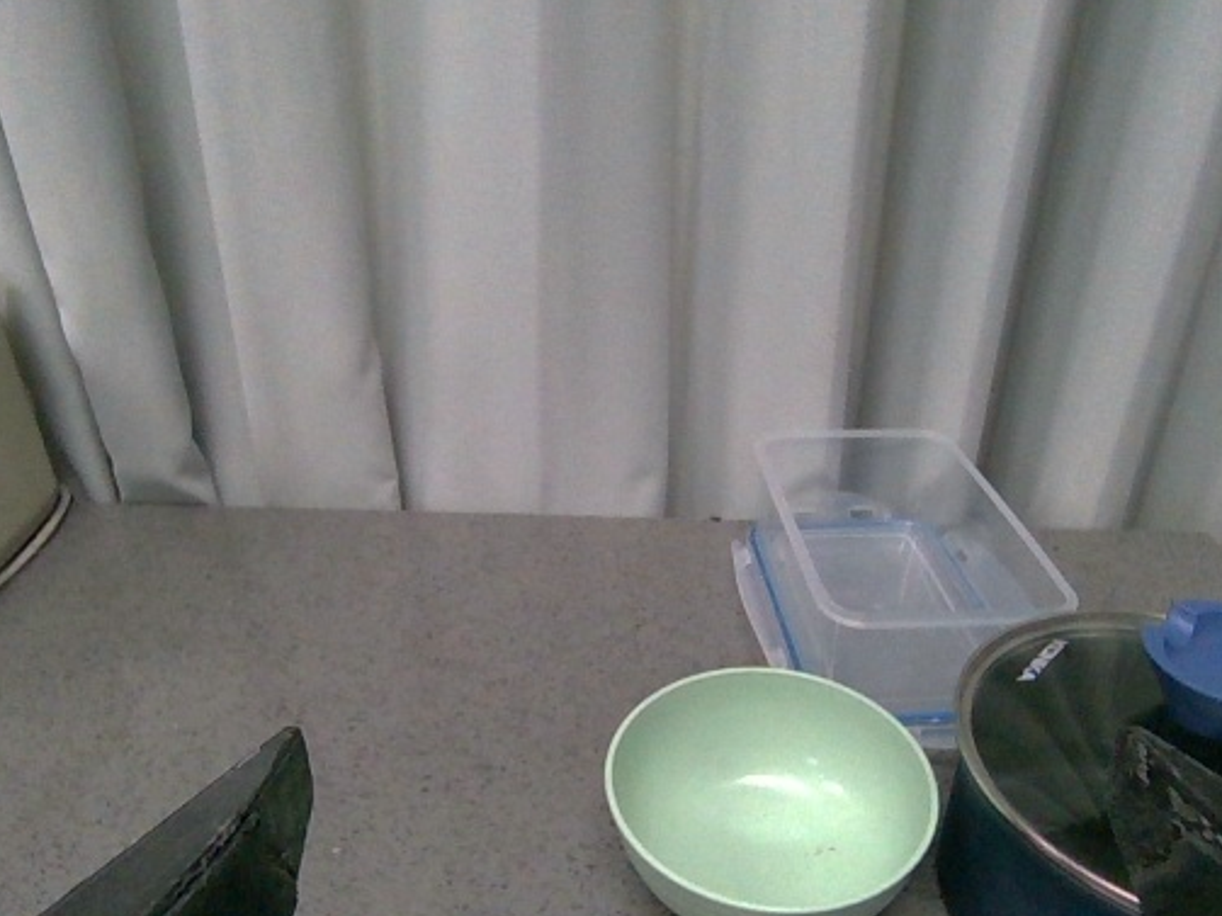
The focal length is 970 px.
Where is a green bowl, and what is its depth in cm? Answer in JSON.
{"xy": [773, 800], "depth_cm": 44.1}
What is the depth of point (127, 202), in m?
0.577
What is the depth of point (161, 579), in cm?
62.5
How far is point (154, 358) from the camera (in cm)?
62.8
